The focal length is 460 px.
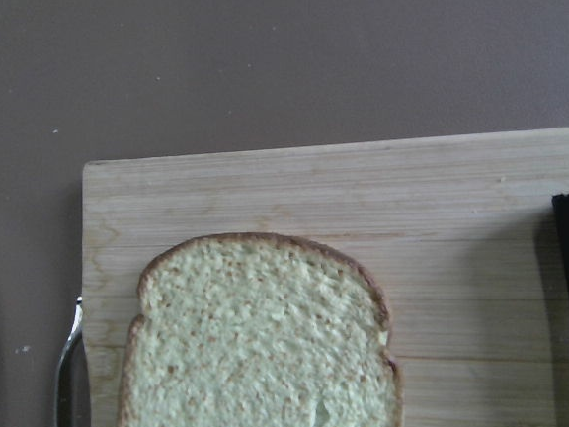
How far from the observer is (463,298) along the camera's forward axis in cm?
17.7

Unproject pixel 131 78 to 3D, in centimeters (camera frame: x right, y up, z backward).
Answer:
(-7.9, 7.0, -23.6)

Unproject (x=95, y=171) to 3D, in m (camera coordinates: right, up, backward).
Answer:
(-0.090, 0.020, -0.219)

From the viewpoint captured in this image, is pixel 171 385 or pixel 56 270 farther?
pixel 56 270

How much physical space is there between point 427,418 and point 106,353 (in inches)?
5.58

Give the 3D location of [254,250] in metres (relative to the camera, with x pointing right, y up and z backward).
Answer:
(-0.012, -0.014, -0.179)

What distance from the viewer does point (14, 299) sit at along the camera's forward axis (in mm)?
246

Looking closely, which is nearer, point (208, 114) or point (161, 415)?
point (161, 415)

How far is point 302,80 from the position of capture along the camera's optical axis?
0.700 ft

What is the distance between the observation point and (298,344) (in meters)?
0.174

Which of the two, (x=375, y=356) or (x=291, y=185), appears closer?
(x=375, y=356)

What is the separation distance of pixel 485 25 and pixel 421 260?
0.350ft

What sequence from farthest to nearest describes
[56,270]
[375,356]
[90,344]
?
[56,270] > [90,344] > [375,356]

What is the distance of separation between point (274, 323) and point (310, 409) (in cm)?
3.4

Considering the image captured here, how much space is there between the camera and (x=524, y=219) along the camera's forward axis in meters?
0.173

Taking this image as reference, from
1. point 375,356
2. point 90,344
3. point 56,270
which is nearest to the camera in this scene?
point 375,356

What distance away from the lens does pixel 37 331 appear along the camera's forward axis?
241 millimetres

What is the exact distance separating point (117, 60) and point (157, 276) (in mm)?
123

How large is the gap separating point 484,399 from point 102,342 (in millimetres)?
165

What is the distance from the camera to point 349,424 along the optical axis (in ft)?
0.557

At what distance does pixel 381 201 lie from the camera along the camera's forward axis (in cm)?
18.6

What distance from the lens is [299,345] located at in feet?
0.571
